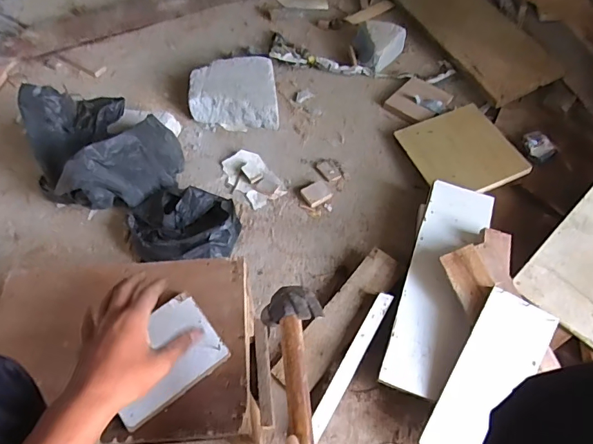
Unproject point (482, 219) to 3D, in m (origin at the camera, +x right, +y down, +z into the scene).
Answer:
(0.343, -0.005, 0.811)

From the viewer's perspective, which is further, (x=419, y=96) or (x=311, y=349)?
(x=419, y=96)

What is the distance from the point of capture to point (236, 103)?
0.997 meters

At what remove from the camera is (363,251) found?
851mm

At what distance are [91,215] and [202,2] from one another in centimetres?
74.7

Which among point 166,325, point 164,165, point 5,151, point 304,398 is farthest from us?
point 5,151

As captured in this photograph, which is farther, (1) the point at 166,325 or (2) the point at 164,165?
(2) the point at 164,165

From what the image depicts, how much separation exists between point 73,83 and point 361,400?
99.4cm

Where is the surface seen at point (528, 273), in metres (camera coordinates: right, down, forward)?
(0.401, 0.090, 0.761)

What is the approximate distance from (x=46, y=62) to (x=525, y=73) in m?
1.198

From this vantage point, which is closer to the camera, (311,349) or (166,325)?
(166,325)

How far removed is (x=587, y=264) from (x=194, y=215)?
70.7 centimetres

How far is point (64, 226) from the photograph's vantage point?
2.899 ft

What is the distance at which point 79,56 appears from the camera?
1.150 m

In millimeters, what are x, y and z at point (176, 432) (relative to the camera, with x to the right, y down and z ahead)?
(-134, 235, 492)

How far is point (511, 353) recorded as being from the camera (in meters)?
0.653

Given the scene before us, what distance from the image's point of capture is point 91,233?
0.882 m

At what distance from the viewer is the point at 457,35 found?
3.759ft

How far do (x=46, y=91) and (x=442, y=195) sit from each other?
739 mm

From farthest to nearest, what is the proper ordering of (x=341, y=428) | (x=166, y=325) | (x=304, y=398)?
1. (x=341, y=428)
2. (x=166, y=325)
3. (x=304, y=398)

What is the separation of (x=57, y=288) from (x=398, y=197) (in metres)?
0.640

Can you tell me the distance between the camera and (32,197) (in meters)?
0.921

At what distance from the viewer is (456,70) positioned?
112.3 cm
